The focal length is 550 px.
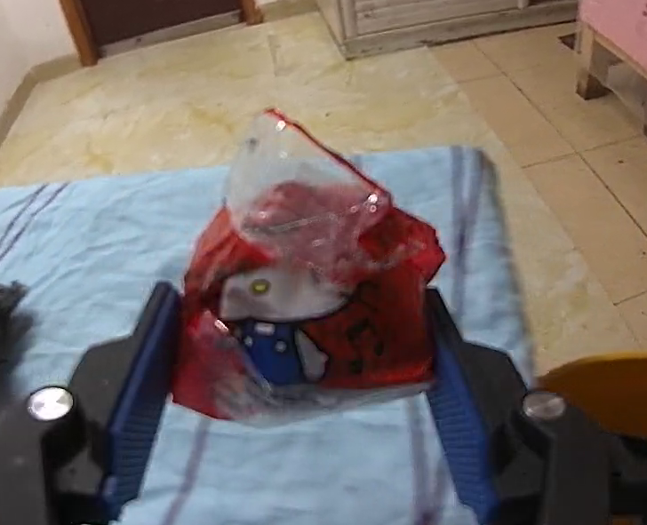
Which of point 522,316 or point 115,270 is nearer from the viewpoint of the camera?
point 522,316

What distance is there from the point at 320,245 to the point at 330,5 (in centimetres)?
206.9

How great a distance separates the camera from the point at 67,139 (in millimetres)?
1890

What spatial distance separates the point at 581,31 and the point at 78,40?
215.8 centimetres

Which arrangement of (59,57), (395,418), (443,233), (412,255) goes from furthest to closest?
(59,57) → (443,233) → (395,418) → (412,255)

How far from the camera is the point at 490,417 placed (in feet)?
0.27

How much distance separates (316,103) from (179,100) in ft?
1.80

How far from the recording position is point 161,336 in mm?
101

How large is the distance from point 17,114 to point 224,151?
1202 millimetres

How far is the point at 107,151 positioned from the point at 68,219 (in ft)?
5.36

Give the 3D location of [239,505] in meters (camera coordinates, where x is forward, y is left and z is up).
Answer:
(0.175, 0.027, -0.085)

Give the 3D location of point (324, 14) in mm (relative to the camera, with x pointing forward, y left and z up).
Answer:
(2159, -13, 1046)

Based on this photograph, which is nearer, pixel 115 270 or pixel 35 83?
pixel 115 270

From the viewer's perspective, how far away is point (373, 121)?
165.6 centimetres

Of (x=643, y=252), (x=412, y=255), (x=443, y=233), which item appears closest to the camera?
(x=412, y=255)

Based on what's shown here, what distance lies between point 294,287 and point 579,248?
124.1 centimetres

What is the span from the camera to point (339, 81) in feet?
6.12

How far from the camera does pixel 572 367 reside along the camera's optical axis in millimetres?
308

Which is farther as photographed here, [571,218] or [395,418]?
[571,218]

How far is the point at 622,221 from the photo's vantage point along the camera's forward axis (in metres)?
1.21

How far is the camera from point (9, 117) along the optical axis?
2.06m

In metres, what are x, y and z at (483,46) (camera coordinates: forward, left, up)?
(1.886, -0.615, 0.792)

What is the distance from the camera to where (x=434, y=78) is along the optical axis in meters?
1.78
